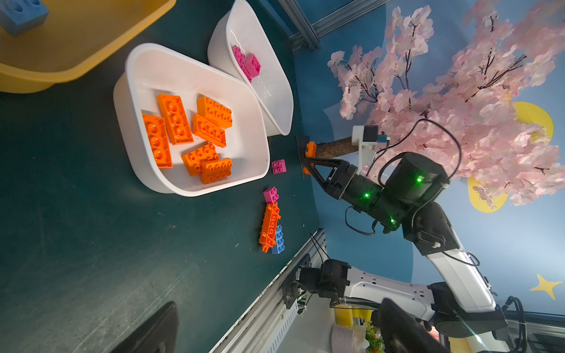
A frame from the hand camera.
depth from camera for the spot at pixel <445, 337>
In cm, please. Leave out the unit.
52.8
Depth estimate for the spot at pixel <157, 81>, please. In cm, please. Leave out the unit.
26.5
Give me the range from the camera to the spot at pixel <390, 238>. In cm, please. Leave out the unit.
75.8
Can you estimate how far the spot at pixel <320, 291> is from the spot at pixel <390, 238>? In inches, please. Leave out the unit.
15.6
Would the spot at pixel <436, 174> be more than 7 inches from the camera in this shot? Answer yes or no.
yes
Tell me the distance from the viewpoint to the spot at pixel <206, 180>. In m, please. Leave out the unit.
0.317
